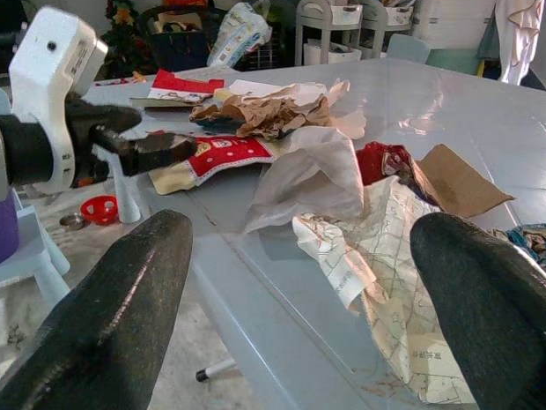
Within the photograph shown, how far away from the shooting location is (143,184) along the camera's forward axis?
0.312m

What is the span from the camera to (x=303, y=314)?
202 millimetres

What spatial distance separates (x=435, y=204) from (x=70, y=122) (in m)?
0.272

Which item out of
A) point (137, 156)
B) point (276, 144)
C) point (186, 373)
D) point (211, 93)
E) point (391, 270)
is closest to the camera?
point (391, 270)

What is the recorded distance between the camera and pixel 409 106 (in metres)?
0.561

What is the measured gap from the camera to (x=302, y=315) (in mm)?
201

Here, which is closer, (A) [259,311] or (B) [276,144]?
(A) [259,311]

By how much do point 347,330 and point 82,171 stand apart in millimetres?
221

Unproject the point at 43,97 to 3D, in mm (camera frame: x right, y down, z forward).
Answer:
(-149, -70, 231)

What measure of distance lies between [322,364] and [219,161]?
0.670 ft

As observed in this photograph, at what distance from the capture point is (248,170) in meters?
0.346

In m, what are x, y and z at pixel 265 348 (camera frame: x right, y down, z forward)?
(-0.004, 0.073, 0.182)

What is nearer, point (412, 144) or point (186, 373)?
point (412, 144)

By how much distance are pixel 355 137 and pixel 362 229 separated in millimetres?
229

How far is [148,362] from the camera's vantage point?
6.9cm

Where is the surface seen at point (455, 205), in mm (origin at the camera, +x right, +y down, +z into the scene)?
(144, 1, 283)

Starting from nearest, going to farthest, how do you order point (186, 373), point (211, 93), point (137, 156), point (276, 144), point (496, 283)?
point (496, 283) < point (137, 156) < point (276, 144) < point (211, 93) < point (186, 373)

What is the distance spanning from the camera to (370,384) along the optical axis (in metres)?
0.167

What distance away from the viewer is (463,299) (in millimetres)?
77

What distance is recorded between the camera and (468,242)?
7.9 centimetres

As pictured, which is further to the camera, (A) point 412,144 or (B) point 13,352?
(B) point 13,352

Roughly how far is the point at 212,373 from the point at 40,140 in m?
0.834

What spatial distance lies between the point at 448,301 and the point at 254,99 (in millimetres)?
413
